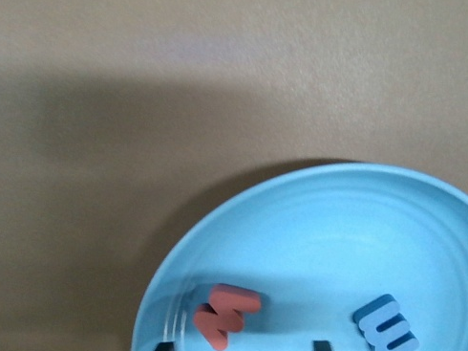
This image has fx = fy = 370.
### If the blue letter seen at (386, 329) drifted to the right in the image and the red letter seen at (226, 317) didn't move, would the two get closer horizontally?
No.

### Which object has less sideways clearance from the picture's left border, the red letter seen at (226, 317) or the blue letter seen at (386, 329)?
The red letter.

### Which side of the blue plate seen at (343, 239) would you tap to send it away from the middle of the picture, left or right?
Left.

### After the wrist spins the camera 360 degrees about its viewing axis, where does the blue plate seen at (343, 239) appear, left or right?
Right.

